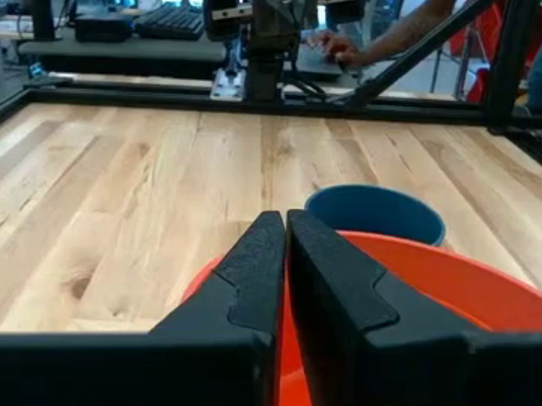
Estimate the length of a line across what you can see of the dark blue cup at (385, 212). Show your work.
Physical size ≈ 7.8 cm
Edge pixels: (308, 200), (443, 222)
Apparent size = √((443 - 308)² + (222 - 200)²) = 137 px
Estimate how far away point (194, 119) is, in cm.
72.1
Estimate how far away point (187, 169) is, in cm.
56.5
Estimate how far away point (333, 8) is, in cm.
59.0
